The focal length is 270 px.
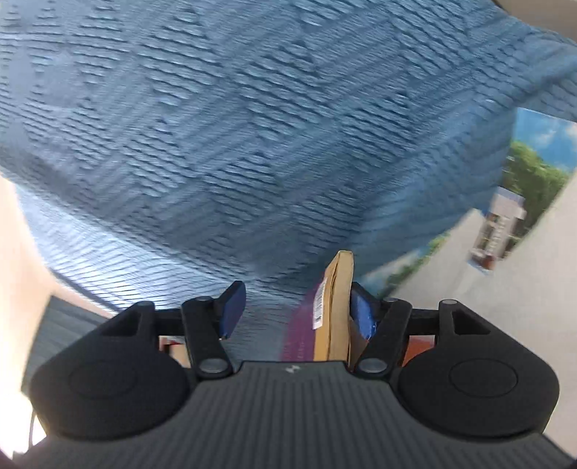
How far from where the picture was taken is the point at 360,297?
111mm

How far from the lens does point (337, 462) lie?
0.03 metres

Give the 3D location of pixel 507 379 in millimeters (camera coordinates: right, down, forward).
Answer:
(51, 35, 41)

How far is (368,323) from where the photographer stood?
3.89 inches

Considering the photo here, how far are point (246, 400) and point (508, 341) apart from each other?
71mm

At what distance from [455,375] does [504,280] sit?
71 millimetres

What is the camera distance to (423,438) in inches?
1.36

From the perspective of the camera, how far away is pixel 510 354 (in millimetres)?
48

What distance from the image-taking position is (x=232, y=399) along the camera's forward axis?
4.7cm

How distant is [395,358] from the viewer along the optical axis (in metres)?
0.06

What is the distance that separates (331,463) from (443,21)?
7.02 inches

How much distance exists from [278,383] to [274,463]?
0.02m

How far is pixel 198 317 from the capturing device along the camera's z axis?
82 millimetres

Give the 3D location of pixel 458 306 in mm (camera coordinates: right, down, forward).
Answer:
(62, 26, 83)

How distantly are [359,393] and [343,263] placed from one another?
3.40 inches

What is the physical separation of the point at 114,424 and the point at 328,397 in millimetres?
45

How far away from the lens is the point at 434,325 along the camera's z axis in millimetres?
80

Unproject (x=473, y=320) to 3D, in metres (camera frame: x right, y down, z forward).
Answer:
(0.062, 0.029, 0.072)
